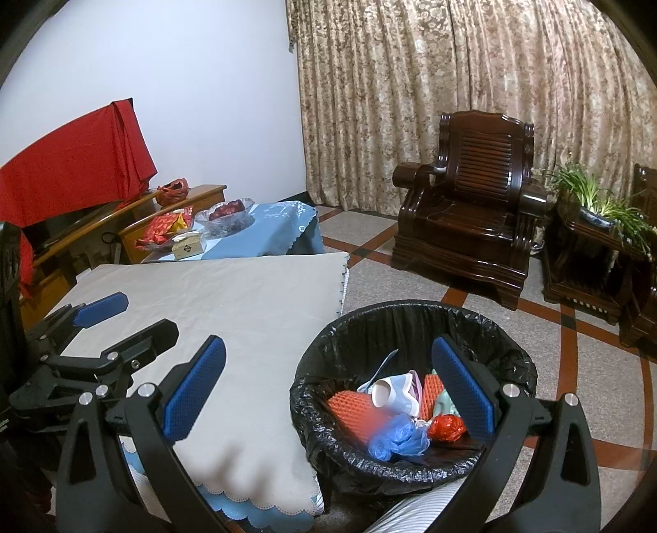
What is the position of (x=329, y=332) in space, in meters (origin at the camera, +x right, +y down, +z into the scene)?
(0.000, 0.104, 0.406)

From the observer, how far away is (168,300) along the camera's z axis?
1.939 feet

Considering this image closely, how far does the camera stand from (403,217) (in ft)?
4.393

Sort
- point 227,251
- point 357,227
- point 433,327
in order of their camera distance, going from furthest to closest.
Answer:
point 357,227 > point 227,251 > point 433,327

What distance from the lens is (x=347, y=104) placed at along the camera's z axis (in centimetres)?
200.9

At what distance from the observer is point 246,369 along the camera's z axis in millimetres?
389

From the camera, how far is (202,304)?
56.0cm

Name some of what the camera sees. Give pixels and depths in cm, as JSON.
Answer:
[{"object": "trash", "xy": [395, 406], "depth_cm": 34.6}, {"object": "bin", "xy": [415, 328], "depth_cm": 44.5}]

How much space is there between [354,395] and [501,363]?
9.95 inches

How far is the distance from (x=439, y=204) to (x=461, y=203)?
0.179 metres

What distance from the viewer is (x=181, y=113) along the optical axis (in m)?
1.473

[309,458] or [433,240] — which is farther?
[433,240]

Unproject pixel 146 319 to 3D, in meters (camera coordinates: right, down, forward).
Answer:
(-0.483, 0.133, 0.524)

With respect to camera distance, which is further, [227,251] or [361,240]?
[361,240]

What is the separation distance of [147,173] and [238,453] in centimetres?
164.5

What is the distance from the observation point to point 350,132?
2.141m

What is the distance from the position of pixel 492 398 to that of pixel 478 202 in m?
1.757

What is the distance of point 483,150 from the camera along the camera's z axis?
4.368 feet
